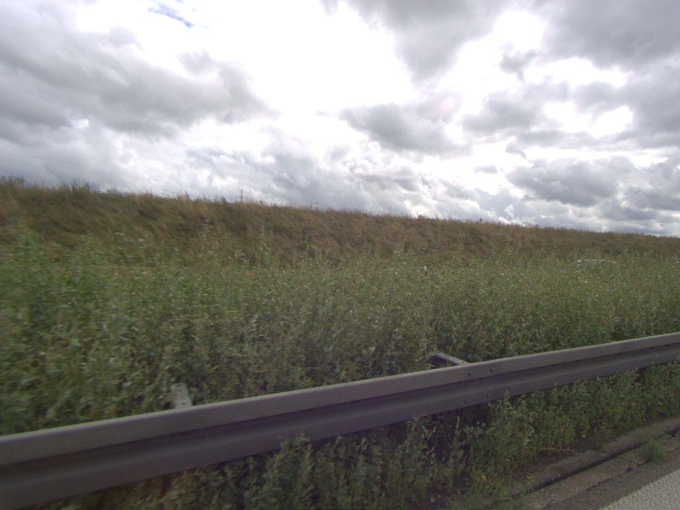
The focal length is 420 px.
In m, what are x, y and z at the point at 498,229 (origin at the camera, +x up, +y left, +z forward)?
(2.34, -14.94, 39.48)

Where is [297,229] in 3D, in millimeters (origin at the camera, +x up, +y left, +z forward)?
(1596, 2764, 27351)

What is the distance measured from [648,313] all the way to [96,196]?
2521 cm

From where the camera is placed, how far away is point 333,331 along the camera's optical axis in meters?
2.58

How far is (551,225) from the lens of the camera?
46.8m

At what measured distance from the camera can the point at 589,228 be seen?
51.0m

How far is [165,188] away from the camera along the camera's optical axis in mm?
25257

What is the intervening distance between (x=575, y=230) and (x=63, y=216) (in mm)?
48731

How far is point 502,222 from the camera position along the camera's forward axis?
41066 mm

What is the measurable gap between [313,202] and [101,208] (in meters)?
14.0

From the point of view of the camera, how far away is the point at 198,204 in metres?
25.8

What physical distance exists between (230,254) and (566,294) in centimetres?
2075

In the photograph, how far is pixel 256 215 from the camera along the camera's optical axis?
27.1m

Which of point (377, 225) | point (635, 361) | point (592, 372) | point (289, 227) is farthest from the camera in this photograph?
point (377, 225)

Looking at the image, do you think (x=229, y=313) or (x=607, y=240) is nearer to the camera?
(x=229, y=313)

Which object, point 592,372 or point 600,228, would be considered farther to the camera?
point 600,228

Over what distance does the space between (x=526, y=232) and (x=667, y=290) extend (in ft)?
128

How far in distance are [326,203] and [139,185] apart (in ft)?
42.2

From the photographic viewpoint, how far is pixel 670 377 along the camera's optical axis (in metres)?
4.33

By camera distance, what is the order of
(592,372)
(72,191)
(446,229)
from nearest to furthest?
(592,372), (72,191), (446,229)

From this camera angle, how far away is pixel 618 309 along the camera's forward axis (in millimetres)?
4366

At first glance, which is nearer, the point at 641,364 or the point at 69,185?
the point at 641,364

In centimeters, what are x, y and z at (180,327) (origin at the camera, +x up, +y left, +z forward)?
(-41, 94, 246)
